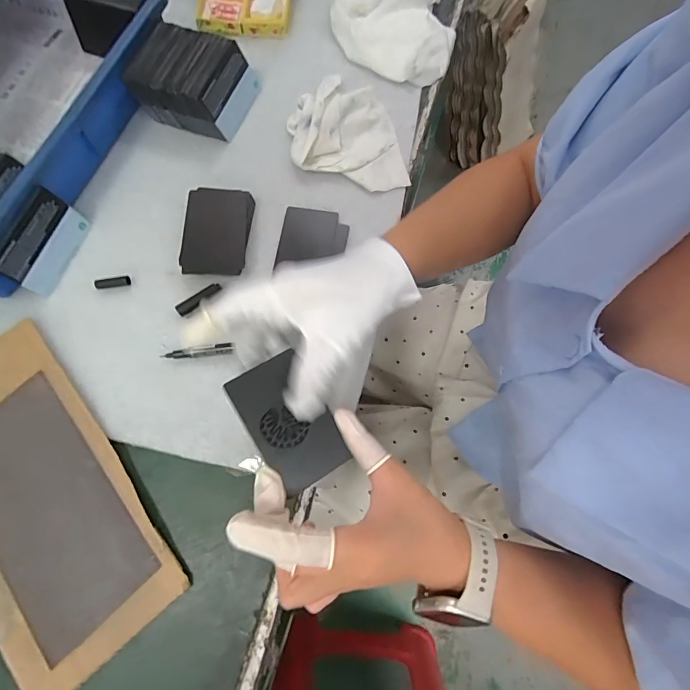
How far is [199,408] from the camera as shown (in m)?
0.337

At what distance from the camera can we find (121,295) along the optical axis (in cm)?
36.7

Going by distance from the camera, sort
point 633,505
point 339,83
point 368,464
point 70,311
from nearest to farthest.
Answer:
point 633,505, point 368,464, point 70,311, point 339,83

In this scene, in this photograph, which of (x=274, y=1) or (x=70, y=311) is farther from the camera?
(x=274, y=1)

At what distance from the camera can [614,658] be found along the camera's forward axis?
247 mm

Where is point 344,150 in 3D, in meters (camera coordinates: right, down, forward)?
(0.000, -0.207, 0.410)

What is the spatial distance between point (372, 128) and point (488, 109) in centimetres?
94.1

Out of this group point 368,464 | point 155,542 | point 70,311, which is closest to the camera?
point 368,464

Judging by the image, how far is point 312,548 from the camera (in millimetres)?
206

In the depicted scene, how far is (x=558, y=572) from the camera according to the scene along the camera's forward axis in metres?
0.277

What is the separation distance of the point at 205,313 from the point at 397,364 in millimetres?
341

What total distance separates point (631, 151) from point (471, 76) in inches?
41.74

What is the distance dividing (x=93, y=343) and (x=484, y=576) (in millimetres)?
365

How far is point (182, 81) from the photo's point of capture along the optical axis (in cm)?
37.9

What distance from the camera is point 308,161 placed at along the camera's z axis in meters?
0.406

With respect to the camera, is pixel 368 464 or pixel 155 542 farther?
pixel 155 542

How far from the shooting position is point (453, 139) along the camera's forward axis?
4.084ft

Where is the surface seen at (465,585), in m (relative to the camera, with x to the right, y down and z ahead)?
(0.074, 0.147, 0.236)

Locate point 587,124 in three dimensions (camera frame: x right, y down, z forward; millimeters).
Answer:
(171, -155, 271)

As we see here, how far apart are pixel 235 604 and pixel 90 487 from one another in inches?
5.99

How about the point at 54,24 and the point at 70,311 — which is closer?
the point at 70,311

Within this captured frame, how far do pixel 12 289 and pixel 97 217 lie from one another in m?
0.102

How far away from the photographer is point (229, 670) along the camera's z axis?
11.28 inches
